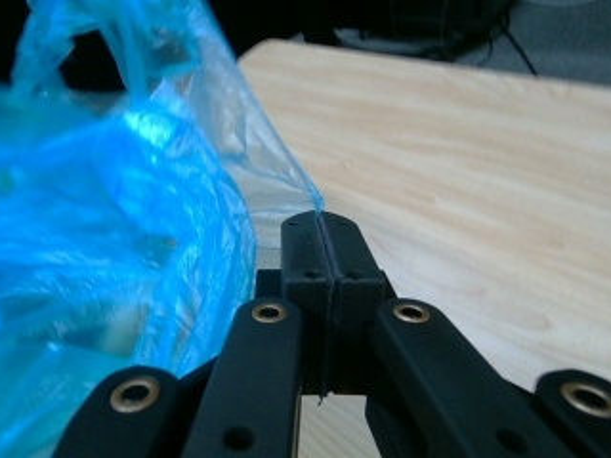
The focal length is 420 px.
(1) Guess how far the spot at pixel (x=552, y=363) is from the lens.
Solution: 259 millimeters
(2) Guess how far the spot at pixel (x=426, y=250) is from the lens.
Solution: 332 millimeters
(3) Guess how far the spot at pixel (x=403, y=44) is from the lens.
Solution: 1576 millimeters
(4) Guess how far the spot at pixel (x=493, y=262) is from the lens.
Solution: 312 millimeters
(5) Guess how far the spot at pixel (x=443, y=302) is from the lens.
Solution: 300 millimeters
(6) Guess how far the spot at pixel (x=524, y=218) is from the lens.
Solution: 329 millimeters
